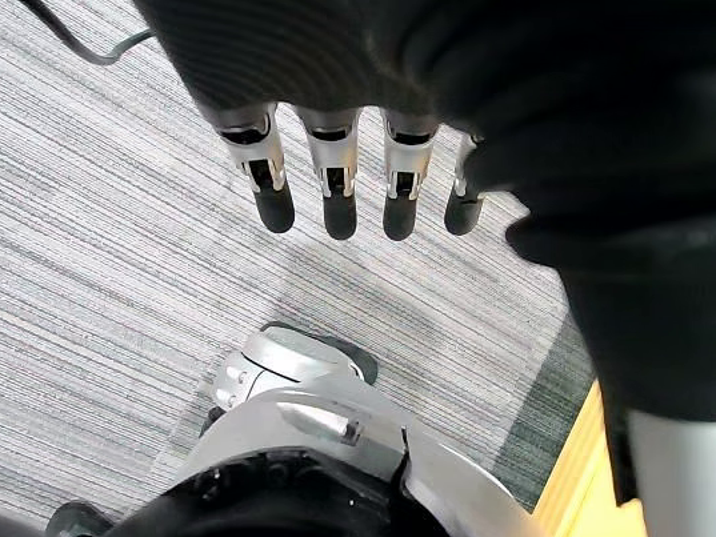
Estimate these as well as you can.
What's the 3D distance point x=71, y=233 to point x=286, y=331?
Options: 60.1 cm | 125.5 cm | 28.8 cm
28.8 cm

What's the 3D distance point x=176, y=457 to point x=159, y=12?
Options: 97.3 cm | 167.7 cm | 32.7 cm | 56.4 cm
56.4 cm

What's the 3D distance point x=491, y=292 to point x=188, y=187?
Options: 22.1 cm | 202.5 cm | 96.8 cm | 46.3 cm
46.3 cm

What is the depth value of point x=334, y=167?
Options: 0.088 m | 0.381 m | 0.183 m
0.183 m

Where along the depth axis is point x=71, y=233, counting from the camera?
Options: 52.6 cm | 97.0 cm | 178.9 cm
52.6 cm

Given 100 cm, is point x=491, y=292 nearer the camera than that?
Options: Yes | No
Yes

